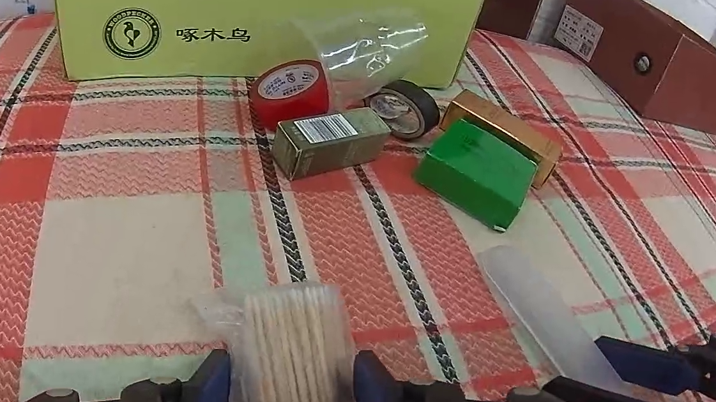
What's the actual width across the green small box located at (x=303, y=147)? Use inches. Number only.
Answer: 1.1
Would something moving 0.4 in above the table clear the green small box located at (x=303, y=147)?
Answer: no
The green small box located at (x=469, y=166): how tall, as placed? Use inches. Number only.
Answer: 0.7
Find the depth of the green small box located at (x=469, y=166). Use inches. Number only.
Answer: 9.6
